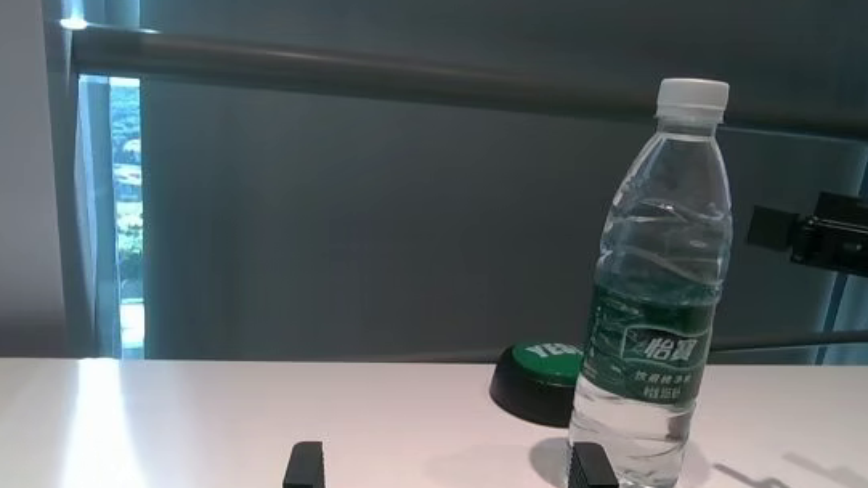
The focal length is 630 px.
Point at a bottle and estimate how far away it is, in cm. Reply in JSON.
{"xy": [665, 251], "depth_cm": 29.6}
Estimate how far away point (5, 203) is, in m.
0.47
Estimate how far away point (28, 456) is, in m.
0.34
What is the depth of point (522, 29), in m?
0.96
